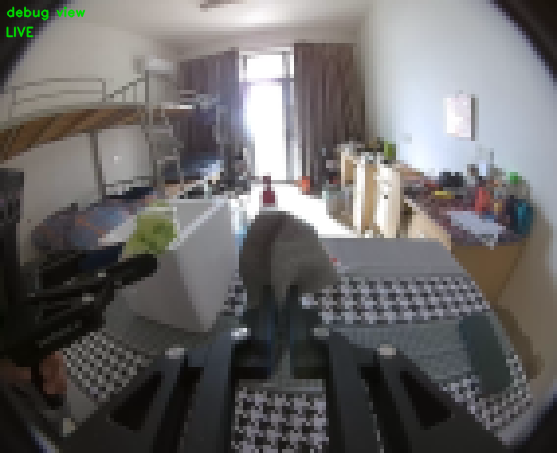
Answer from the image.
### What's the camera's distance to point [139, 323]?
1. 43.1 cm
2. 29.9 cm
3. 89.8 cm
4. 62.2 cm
2.

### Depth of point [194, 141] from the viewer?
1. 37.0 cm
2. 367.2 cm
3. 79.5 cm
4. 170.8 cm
2.

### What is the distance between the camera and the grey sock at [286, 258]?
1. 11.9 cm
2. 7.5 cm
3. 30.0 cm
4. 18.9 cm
1.

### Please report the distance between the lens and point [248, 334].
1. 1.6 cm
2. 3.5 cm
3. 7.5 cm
3.

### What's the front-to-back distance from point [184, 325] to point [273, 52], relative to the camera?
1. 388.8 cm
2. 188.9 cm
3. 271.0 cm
3.

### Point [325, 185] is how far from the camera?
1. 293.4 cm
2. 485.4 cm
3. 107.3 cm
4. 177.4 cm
1.

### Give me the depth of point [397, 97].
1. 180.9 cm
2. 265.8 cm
1.

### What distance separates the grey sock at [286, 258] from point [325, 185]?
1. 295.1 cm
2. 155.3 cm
1.

